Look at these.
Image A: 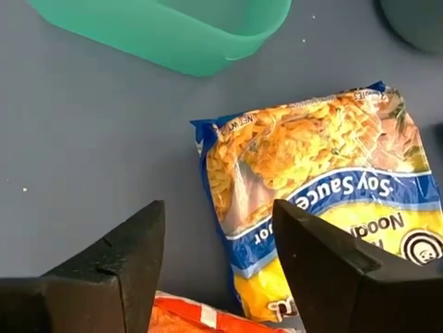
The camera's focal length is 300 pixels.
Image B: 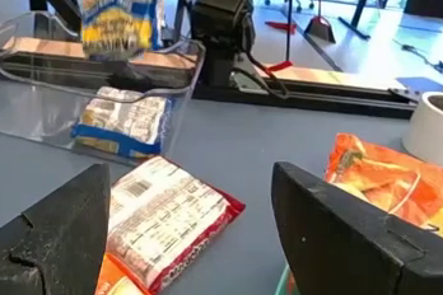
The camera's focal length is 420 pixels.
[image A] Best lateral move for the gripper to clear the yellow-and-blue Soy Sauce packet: left.
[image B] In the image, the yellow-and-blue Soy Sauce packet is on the left.
